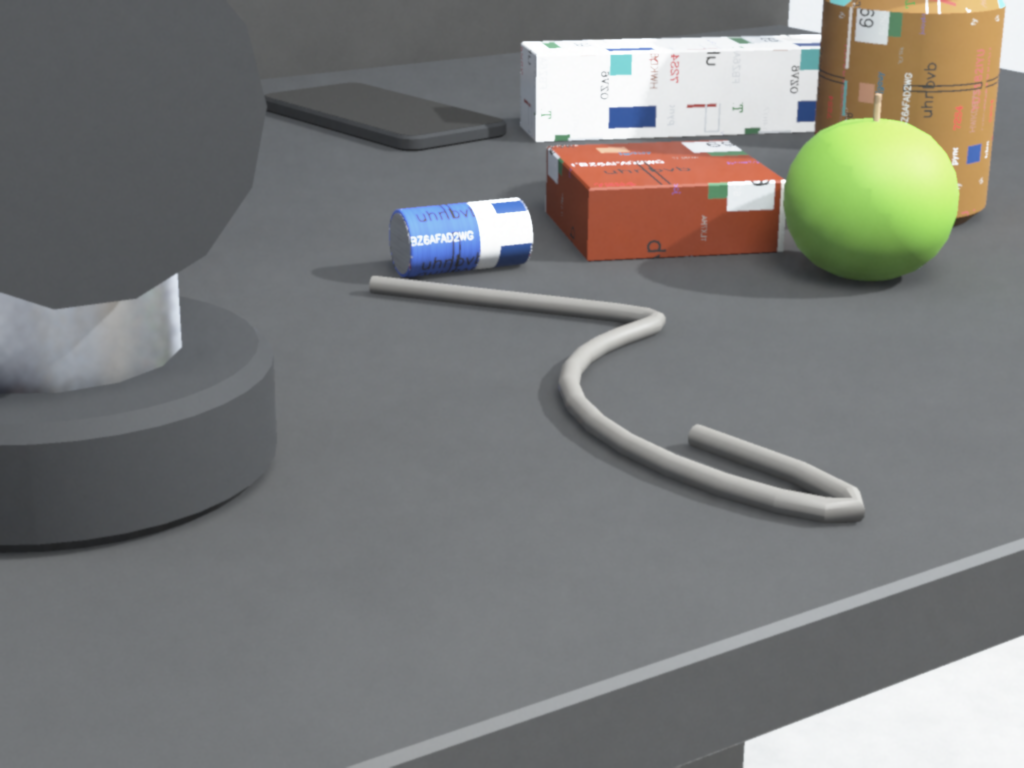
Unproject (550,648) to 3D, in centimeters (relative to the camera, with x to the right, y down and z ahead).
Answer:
(0.9, 6.1, 41.0)

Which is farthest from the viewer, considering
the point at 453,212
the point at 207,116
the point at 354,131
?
the point at 354,131

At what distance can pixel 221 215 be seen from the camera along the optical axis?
0.455m

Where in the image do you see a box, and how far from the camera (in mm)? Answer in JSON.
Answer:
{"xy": [664, 200], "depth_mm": 706}

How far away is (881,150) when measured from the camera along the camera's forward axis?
25.84 inches

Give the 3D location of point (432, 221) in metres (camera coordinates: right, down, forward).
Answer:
(-0.030, -0.061, 0.677)

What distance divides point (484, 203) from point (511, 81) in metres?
0.400

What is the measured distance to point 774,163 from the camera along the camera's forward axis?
0.876 m

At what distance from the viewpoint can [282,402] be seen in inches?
21.99

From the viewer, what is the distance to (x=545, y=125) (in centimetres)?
91.2

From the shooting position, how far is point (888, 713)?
1950mm

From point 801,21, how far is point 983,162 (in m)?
2.926

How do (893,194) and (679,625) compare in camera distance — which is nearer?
(679,625)

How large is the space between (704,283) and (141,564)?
29.9 cm

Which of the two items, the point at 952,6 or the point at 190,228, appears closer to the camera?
the point at 190,228

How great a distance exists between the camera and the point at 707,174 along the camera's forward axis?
72.2cm

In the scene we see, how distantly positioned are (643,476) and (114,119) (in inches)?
6.93

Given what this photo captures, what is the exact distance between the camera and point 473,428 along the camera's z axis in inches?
21.22
